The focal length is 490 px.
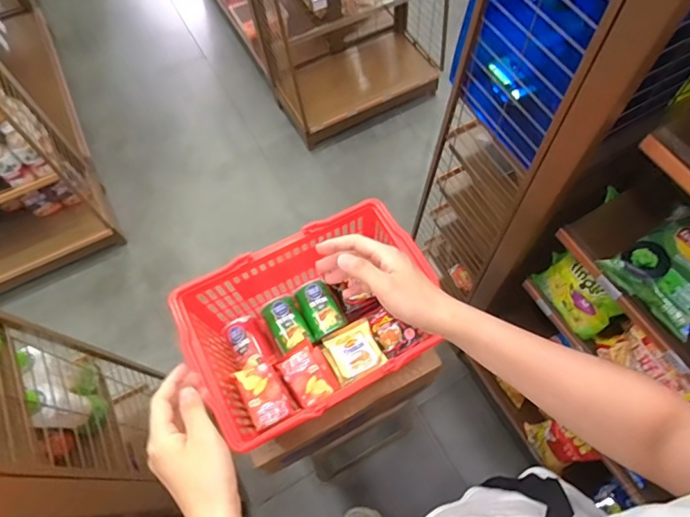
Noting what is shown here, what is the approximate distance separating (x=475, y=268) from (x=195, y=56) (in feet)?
6.077

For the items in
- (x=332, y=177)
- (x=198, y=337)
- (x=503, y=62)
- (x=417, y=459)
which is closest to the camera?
(x=503, y=62)

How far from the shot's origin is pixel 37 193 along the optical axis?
1714 millimetres

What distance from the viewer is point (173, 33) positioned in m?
2.475

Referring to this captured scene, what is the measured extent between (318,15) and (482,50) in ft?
5.494

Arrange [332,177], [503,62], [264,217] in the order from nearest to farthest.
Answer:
[503,62], [264,217], [332,177]

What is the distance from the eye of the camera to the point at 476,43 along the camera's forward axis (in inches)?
28.47

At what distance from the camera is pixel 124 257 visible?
1902mm

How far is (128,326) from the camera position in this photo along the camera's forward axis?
188.7 cm

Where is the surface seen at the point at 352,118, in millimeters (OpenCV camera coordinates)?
(37, -599, 2086)

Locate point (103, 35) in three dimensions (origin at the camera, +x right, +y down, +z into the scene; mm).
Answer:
(-1175, -1094, 2496)

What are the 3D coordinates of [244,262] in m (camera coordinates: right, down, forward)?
(-0.169, 0.006, 0.845)

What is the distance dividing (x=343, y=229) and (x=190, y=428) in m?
0.514

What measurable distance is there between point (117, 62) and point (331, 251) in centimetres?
232.3

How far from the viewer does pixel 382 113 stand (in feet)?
7.009

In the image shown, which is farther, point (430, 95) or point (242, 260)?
point (430, 95)

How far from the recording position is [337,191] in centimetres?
201.2

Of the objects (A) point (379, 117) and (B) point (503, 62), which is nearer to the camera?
(B) point (503, 62)

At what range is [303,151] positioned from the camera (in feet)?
6.884

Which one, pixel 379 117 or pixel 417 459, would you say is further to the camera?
pixel 379 117

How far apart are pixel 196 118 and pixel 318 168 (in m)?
0.588

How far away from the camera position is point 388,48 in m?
2.214

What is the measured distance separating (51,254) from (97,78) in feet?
3.169
